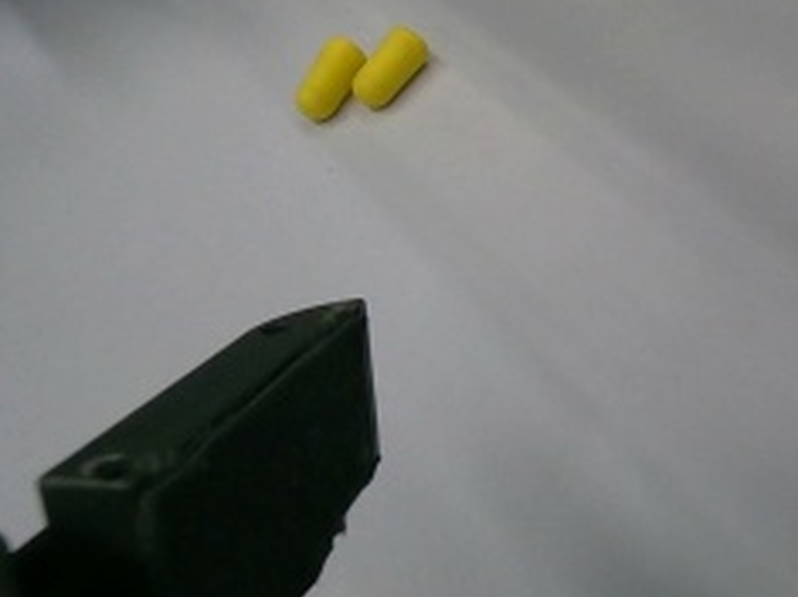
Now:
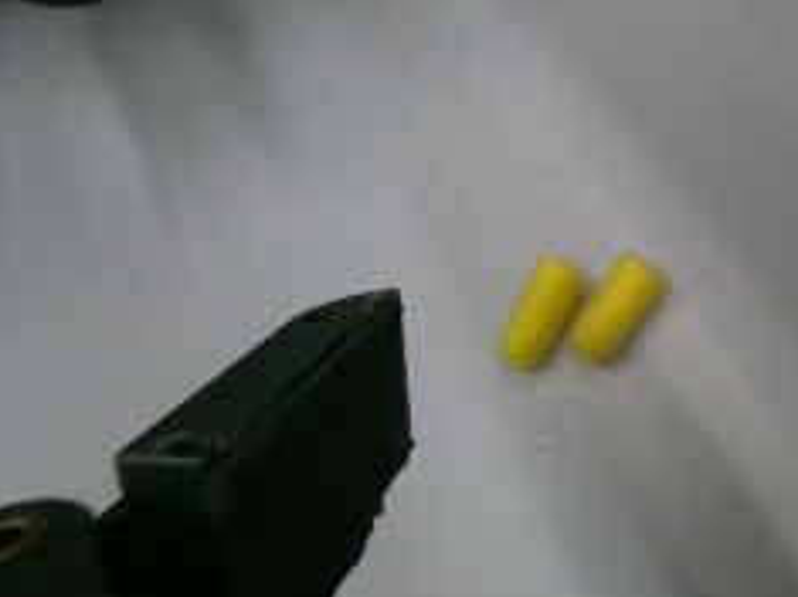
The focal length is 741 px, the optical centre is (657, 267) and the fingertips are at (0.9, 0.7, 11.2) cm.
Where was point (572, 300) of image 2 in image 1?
[355, 64]
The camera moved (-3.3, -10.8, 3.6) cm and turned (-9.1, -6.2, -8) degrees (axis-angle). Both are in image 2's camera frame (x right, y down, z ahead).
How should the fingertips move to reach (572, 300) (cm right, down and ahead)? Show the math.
Match in image 1: (355, 64)
Lens distortion: small
Corrected for the turn = (355, 64) rotated by (9.1, 6.2, 8) degrees = (469, -96)
Disparity in y = -96 − 300 = -396 px
Pixels from centre = -96 − 267 = -363 px
Depth = (focal length × move down − pixels from centre × move ahead) / disparity = (741 × (-10.8) − (-363) × 3.6) / (-396) = (-8002.8 − (-1306.8)) / (-396) = -6696 / (-396) = 16.9 cm
Right of the camera = (x − centre x) × depth / focal length = (572 − 657) × 16.9 / 741 = -1.9 cm
Down from the camera = (y − centre y) × depth / focal length = (300 − 267) × 16.9 / 741 = 0.8 cm
From the fingertips = (right, down, depth) − fingertips = (-1.9, 0.8, 16.9) − (0.9, 0.7, 11.2) = (-2.8, 0.1, 5.7) cm
If I closed now, would that point be between the fingertips? no
